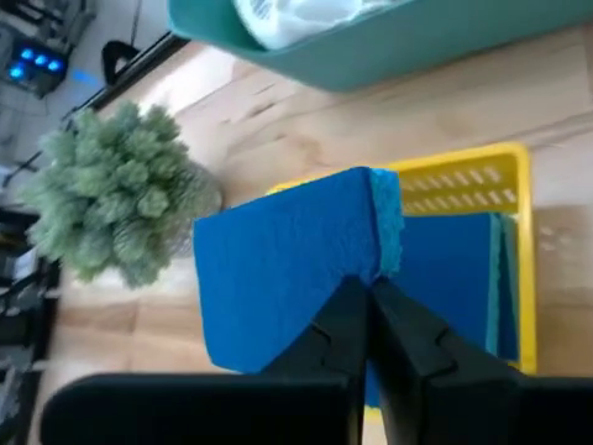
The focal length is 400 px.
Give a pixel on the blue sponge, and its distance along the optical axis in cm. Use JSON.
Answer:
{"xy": [287, 267], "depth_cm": 12.1}

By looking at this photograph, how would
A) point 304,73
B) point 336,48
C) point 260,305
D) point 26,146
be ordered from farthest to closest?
1. point 26,146
2. point 304,73
3. point 336,48
4. point 260,305

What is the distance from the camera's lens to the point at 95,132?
0.312 m

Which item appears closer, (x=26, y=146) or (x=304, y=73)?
(x=304, y=73)

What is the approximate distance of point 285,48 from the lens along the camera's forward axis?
9.30 inches

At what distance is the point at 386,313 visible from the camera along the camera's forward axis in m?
0.080

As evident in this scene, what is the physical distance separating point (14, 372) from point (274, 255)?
0.768m

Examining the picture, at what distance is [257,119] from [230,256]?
0.881ft

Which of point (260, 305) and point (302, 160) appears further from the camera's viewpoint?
point (302, 160)

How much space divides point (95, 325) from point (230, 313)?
491 millimetres

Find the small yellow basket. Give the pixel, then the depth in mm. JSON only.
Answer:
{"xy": [515, 173], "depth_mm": 157}

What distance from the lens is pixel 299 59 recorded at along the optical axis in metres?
0.242

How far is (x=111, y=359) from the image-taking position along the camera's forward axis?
0.498 m

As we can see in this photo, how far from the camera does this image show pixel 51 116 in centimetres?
471.2

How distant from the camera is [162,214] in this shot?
0.310m

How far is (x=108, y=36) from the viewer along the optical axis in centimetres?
387.5

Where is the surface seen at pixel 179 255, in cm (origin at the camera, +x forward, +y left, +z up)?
(37.1, 10.4, -2.9)

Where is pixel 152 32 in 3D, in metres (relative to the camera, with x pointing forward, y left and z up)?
(3.104, 1.071, 1.420)

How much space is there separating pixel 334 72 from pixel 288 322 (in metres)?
0.189
